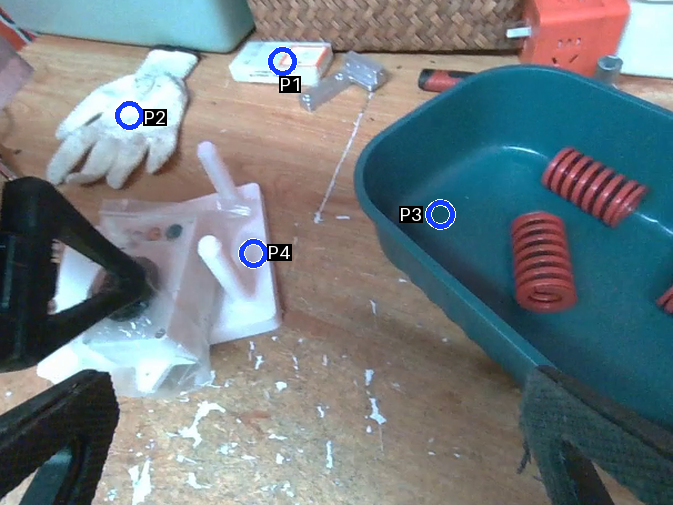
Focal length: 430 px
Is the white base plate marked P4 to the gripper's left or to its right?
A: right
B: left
B
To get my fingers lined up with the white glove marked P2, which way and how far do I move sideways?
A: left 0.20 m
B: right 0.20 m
A
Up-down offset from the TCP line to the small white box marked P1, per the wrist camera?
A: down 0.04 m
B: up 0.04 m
B
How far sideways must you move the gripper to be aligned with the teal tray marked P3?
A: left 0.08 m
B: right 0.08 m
B
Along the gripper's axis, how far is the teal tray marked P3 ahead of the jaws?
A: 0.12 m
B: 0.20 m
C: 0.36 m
B
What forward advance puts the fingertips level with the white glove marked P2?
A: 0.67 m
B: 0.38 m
B
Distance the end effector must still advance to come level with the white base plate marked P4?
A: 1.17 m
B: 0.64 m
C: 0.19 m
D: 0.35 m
C
